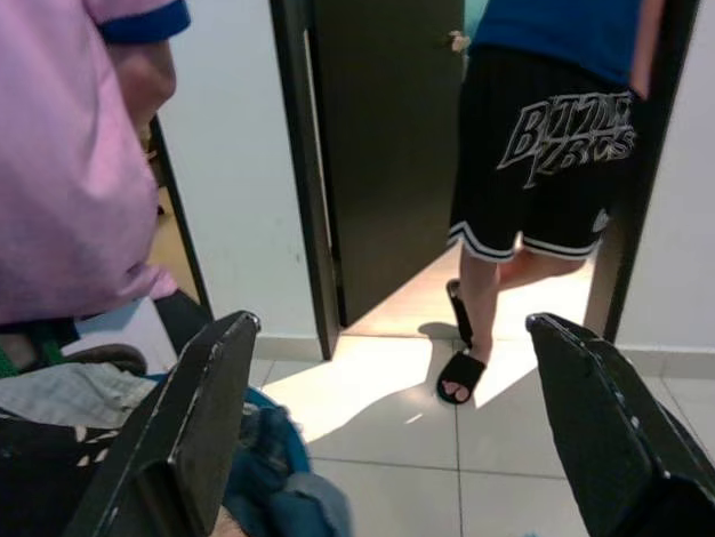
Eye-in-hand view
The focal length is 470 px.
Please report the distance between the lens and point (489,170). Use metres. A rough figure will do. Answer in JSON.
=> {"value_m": 0.93}
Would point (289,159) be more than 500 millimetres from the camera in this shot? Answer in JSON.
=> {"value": true}
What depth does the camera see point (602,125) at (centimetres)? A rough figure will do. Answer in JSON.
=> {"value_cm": 91}
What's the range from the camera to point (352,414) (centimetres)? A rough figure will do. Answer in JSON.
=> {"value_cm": 124}
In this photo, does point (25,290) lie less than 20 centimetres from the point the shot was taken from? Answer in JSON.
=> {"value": false}
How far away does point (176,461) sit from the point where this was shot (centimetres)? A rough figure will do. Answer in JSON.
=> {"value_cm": 7}
